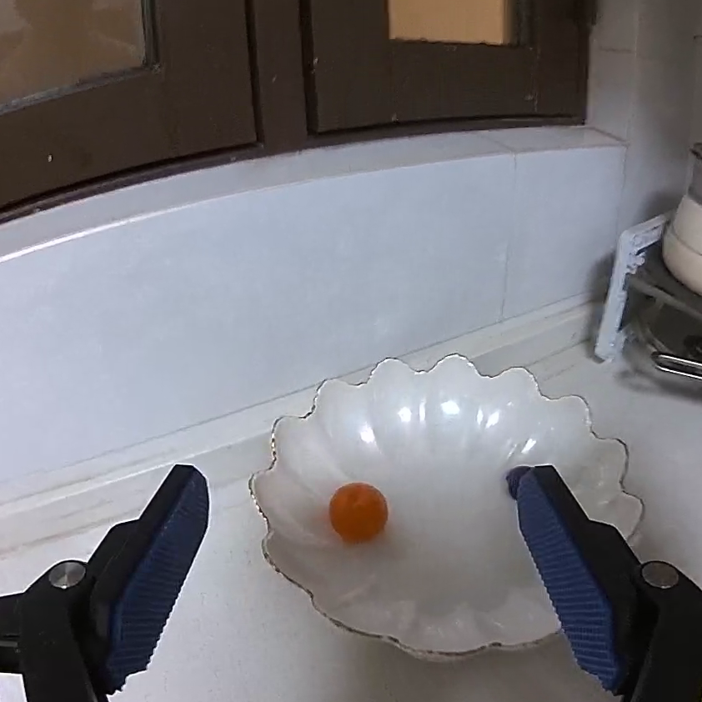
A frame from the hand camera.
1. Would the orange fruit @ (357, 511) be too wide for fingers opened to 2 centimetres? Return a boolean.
true
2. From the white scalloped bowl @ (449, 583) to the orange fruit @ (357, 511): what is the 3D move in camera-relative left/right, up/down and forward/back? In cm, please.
left 6.8 centimetres, up 5.0 centimetres and forward 2.5 centimetres
